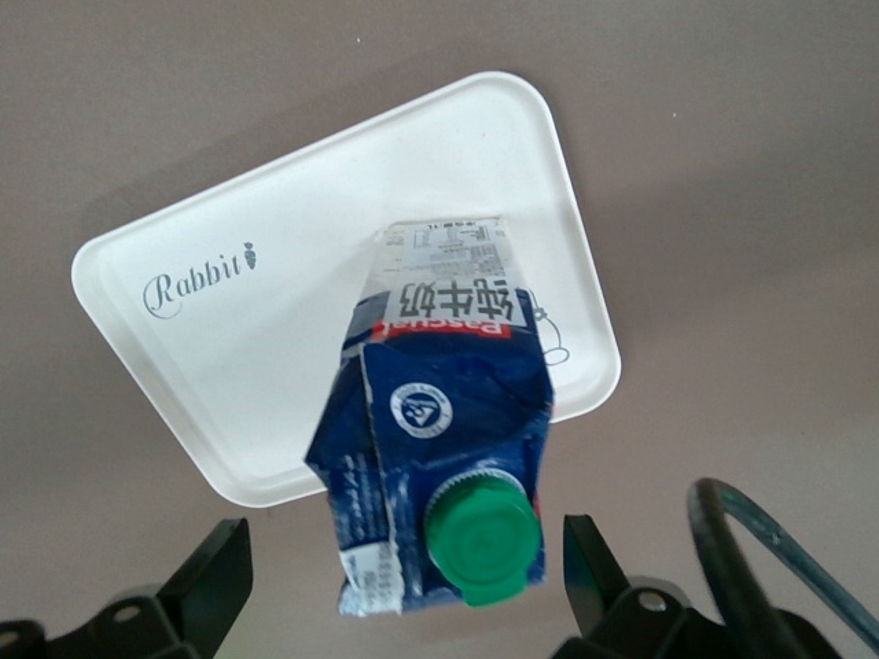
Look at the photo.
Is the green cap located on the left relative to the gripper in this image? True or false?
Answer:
false
